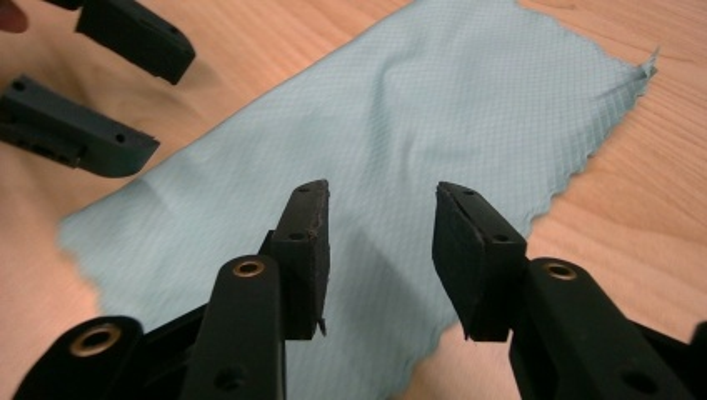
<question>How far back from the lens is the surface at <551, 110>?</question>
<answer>16.5 cm.</answer>
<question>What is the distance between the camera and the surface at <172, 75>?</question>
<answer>15.7 cm.</answer>
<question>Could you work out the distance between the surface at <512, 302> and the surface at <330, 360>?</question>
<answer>6.3 cm.</answer>
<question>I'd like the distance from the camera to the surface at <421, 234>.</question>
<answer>13.2 cm.</answer>
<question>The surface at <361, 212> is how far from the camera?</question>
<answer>13.7 cm.</answer>
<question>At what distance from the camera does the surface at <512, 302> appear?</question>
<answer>7.0 cm.</answer>
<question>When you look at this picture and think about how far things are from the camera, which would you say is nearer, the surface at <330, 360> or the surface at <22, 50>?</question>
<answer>The surface at <330, 360>.</answer>
